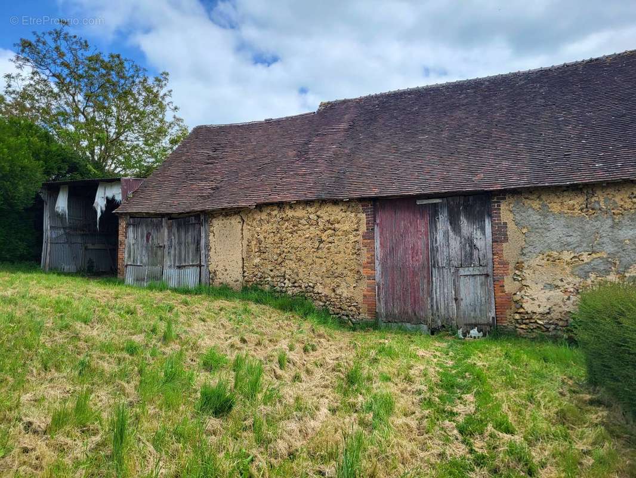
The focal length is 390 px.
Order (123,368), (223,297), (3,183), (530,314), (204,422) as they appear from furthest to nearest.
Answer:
(3,183) → (223,297) → (530,314) → (123,368) → (204,422)

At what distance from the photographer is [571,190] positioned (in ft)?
26.7

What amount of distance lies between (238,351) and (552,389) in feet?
14.0

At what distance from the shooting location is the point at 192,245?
451 inches

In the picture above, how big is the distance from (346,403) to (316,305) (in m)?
5.29

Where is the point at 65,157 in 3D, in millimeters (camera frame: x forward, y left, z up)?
(17578, 11425, 3691)

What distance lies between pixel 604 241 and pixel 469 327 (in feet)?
10.5

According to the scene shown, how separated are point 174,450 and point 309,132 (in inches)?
447

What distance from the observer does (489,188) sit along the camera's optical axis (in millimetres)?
8289

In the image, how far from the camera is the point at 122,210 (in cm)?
1175

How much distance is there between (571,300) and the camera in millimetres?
7984

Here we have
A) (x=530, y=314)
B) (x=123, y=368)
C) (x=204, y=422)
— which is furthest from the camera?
(x=530, y=314)

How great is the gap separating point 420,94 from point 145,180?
9716mm

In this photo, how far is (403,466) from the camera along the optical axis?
337 centimetres

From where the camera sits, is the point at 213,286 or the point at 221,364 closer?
the point at 221,364

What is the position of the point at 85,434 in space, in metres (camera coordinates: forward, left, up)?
(3.33, 2.00, -1.68)

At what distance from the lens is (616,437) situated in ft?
12.8

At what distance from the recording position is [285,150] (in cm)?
1270

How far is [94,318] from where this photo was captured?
6168 mm

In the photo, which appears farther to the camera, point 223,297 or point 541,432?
point 223,297

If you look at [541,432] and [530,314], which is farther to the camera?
[530,314]

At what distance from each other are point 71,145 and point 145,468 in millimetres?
23219

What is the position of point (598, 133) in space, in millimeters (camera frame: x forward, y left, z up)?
(9047, -6534, 2456)
